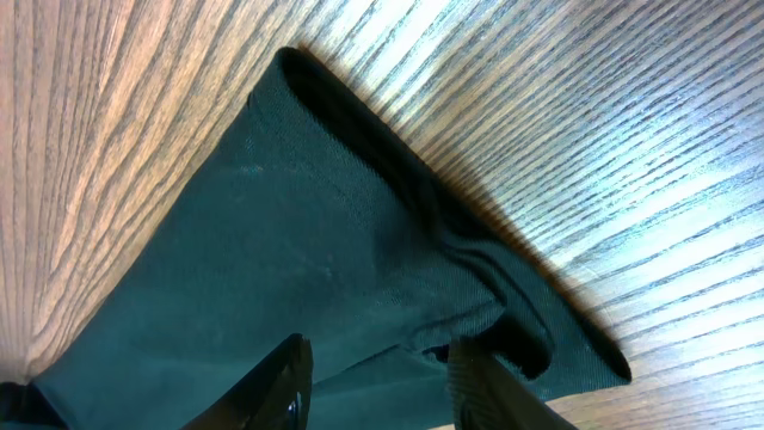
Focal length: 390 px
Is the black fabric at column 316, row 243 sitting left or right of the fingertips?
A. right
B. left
B
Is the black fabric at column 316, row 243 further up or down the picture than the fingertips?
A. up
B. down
A
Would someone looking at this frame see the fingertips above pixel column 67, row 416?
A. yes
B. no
A
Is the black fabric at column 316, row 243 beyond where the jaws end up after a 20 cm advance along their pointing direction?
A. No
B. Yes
A
